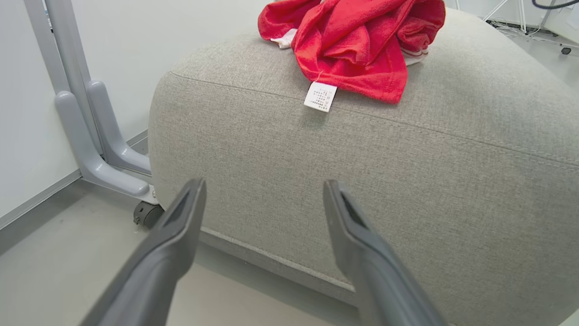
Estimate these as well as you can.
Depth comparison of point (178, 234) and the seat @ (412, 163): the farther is the seat @ (412, 163).
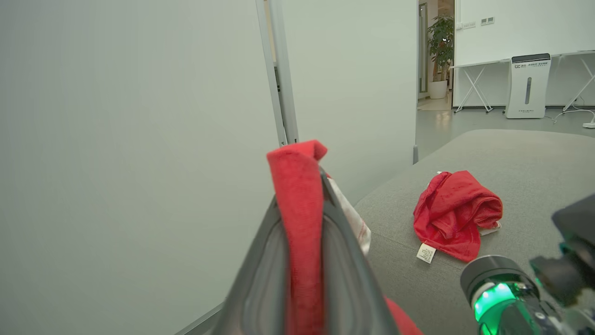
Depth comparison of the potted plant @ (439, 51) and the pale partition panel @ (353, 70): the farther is the potted plant.
